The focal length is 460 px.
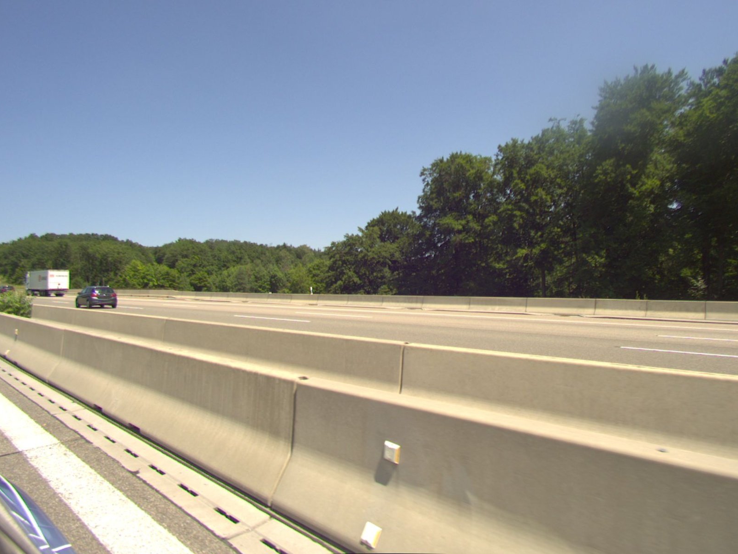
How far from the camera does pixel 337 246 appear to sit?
71.8 meters

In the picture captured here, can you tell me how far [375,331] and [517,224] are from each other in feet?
138

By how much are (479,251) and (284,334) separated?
49.4 m

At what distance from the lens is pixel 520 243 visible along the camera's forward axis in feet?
189

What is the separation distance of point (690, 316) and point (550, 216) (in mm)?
40410

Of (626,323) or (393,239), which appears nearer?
(626,323)

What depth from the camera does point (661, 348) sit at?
33.6 ft

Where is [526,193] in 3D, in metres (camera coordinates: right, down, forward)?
(20.69, -10.59, 59.19)

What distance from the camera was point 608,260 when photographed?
41128 millimetres

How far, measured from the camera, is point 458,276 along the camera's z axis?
215ft

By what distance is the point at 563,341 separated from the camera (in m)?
11.6

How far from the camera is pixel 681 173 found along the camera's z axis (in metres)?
37.6

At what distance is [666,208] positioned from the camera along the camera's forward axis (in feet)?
129

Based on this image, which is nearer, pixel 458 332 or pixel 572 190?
pixel 458 332

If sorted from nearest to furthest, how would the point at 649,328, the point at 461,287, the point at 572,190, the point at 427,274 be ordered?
the point at 649,328 < the point at 572,190 < the point at 461,287 < the point at 427,274

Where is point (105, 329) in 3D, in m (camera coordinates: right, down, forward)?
(-6.16, 1.19, 11.13)

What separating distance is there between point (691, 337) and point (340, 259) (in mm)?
61149

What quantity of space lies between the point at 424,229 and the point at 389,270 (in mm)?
8660

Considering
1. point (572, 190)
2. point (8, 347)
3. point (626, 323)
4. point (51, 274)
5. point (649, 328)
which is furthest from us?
point (51, 274)

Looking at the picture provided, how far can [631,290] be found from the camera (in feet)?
138

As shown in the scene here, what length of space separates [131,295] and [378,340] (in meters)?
23.6

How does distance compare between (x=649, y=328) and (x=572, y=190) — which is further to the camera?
(x=572, y=190)

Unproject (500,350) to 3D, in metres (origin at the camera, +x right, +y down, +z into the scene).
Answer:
(2.91, 1.57, 10.02)
